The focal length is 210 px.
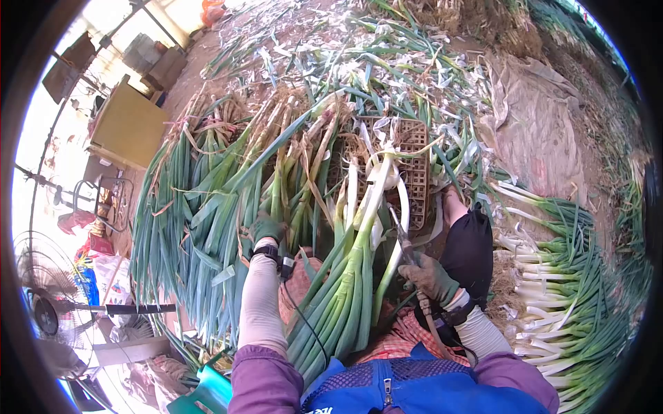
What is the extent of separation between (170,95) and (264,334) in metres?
2.424

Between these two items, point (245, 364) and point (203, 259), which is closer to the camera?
point (245, 364)

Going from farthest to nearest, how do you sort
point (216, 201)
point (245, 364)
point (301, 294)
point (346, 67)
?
point (346, 67)
point (216, 201)
point (301, 294)
point (245, 364)

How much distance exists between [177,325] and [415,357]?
1.375 m

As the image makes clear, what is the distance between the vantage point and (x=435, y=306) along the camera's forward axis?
368 millimetres

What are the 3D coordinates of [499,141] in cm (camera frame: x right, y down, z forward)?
(84.6, -37.0, 81.1)

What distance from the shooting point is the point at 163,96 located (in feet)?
4.597

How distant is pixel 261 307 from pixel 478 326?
41.3 cm

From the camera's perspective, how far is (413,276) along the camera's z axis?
14.64 inches

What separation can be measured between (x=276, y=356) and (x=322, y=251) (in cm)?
43.9

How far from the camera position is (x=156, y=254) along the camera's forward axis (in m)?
0.569

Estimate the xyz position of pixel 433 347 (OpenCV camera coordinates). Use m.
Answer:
(0.221, 0.306, 0.373)

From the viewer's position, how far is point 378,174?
61.2cm

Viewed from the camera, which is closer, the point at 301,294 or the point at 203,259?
the point at 301,294

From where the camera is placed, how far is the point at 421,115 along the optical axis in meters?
0.884

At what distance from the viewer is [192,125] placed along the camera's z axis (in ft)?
2.311

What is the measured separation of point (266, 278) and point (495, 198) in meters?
0.953

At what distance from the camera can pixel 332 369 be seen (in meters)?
0.317

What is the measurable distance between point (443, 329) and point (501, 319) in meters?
0.425

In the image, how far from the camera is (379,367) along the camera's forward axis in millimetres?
248

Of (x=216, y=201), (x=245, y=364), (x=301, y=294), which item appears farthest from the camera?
(x=216, y=201)

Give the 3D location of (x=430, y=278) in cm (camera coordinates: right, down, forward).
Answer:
(17.7, 12.3, 35.6)
